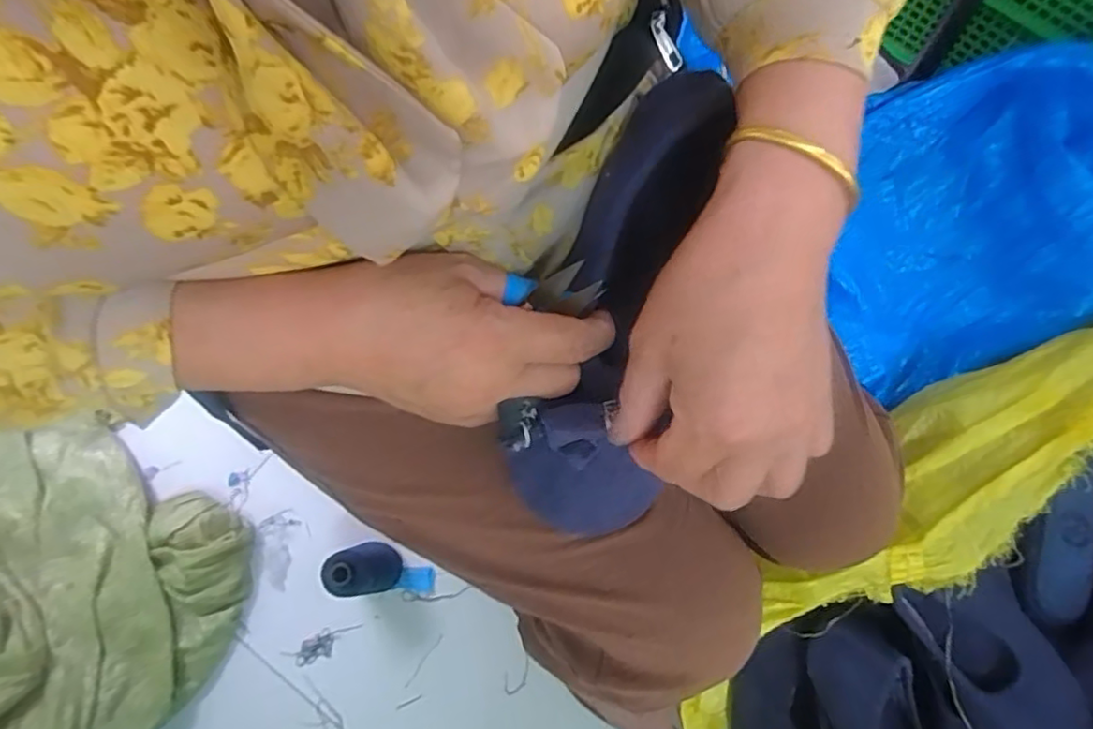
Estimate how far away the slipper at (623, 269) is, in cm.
31.9
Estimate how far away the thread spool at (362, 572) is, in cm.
71.5
